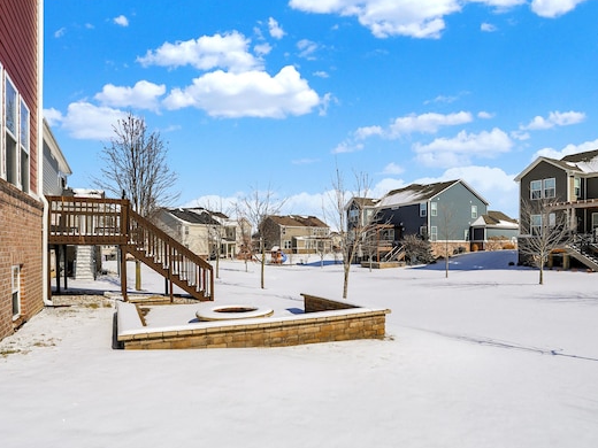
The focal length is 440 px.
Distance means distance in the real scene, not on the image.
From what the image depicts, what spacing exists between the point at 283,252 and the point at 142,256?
172ft

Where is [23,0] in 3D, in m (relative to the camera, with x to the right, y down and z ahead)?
(-5.99, -4.86, 9.60)

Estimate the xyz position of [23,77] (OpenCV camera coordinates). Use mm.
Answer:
(-6065, -3223, 9687)

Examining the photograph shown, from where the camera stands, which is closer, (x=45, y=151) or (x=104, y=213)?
(x=104, y=213)

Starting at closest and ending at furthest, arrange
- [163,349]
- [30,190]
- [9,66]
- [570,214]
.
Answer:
[163,349]
[9,66]
[30,190]
[570,214]

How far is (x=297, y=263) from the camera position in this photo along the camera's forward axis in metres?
48.7

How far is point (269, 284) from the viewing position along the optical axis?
25209mm

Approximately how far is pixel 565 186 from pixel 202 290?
28.4 metres

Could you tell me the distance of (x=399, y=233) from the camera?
159 ft

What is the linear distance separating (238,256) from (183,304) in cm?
4307

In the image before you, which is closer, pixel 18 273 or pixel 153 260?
pixel 18 273

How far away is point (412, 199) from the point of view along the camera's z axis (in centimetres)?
4775

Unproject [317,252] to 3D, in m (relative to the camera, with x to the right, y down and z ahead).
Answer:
(2.91, 4.35, 66.41)

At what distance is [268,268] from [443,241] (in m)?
19.1

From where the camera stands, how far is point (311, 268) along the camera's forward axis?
41167 millimetres

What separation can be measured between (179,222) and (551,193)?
132 ft

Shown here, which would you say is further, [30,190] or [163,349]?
[30,190]

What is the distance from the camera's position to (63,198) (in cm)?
1227

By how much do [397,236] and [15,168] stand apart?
43272 millimetres

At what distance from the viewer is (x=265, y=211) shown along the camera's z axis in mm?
30552

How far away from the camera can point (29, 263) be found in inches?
375

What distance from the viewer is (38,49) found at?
11.4m

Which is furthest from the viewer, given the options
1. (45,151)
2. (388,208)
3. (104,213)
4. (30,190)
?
(388,208)
